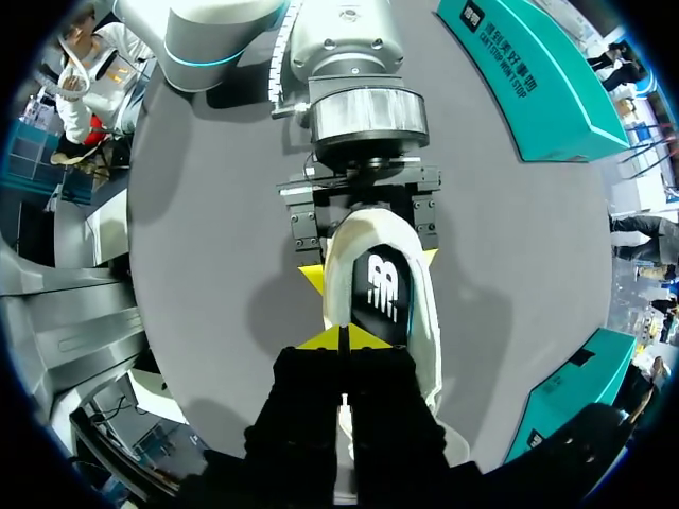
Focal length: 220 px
Prompt: Looking at this photo, what's the depth of the insole at pixel (384, 292)? Answer in inches. No need to be exact.
Response: Approx. 8 inches

Prompt: How far away does point (509, 371) sit from the point where this was shot? Answer in inches. No need to be exact.
Response: Approx. 9 inches

Prompt: Tell me how far into the scene point (494, 319) sits, measured from the camera. Answer in inches. No need to be exact.
Response: Approx. 9 inches

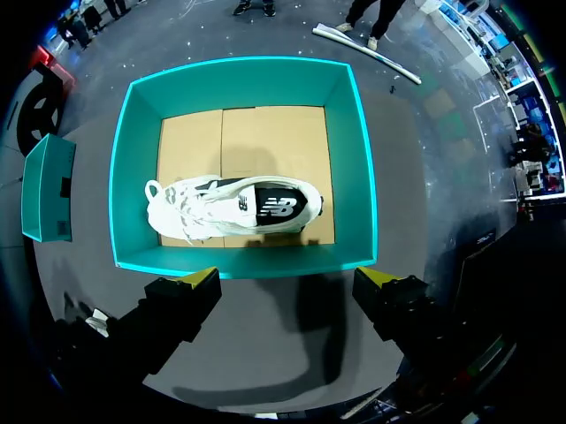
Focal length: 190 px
Prompt: Looking at this photo, what's the depth of the teal shoebox at pixel (353, 177)? Answer in inches. No need to be exact.
Response: Approx. 10 inches

Prompt: How far away does point (225, 177) sit from the point where this was shot? Answer in inches. No need to be exact.
Response: Approx. 13 inches

Prompt: Tell me how far into the scene point (317, 123) sits, measured from the camera. Answer in inches. No need to be exact.
Response: Approx. 14 inches

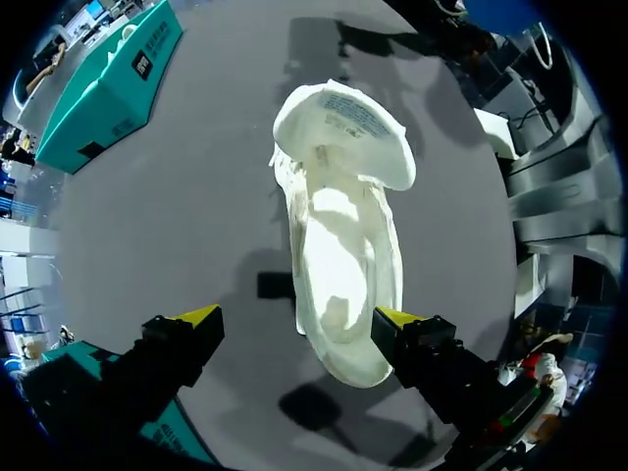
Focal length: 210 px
Prompt: Looking at this photo, what's the depth of point (209, 302)? Answer in inches. No need to be exact.
Response: Approx. 9 inches

Prompt: How far away does point (398, 87) sit from the point where this was shot? Answer in inches. No need to be exact.
Response: Approx. 10 inches

Prompt: Tell me how far into the scene point (242, 124) sits, measured from the camera. Answer in inches. No need to be exact.
Response: Approx. 9 inches

